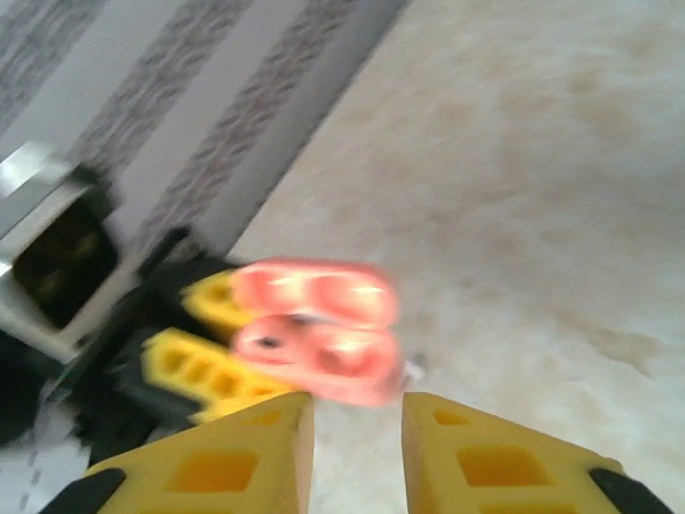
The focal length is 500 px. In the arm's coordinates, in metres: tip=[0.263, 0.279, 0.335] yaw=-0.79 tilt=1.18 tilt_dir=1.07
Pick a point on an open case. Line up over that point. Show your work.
Open case: at (317, 330)
Going straight down, the gripper lands: below the image
Offset right in the image ≈ -0.048 m
Offset up in the image ≈ 0.047 m
Image right, in the arm's axes = (cos(yaw), sin(yaw)) = (cos(-0.79), sin(-0.79)) = (0.704, -0.710)
Image up, in the arm's axes = (-sin(yaw), cos(yaw)) = (0.710, 0.704)
Move = offset right × image right + offset up × image up = -0.048 × (0.704, -0.710) + 0.047 × (0.710, 0.704) = (0.000, 0.067) m
Goal = tip + move = (0.263, 0.279) + (0.000, 0.067) = (0.263, 0.346) m
Distance to move = √(0.000² + 0.067²) = 0.067 m
Lined up already (within 0.02 m)? 0.067 ≥ 0.02, so no
